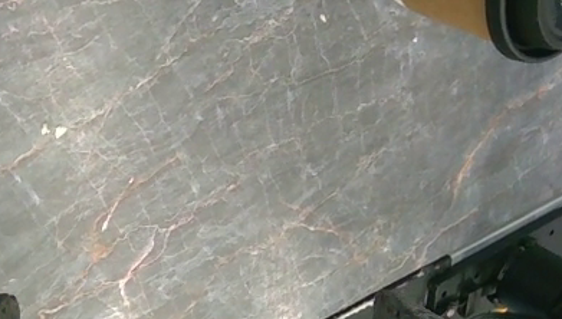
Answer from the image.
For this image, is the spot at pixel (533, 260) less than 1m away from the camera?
Yes
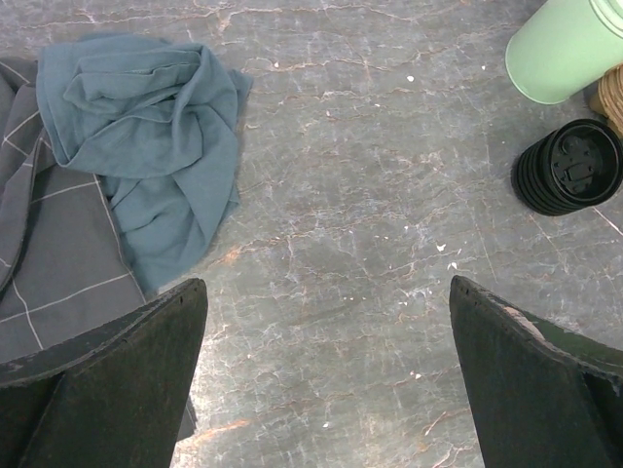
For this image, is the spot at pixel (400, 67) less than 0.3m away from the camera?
No
